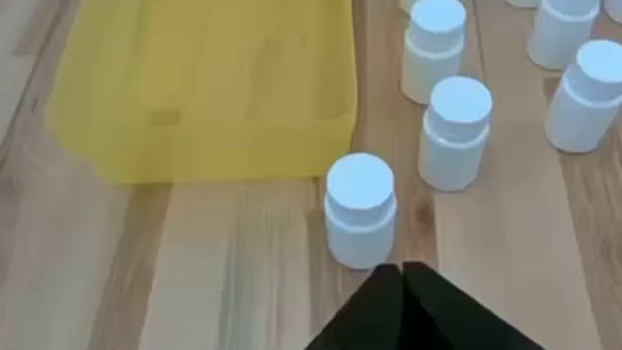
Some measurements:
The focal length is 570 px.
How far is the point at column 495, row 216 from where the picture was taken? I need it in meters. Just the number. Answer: 0.361
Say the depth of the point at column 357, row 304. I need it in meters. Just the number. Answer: 0.084
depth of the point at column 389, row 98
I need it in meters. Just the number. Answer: 0.421
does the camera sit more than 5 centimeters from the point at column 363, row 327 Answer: yes
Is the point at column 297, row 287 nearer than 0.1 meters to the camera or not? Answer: no
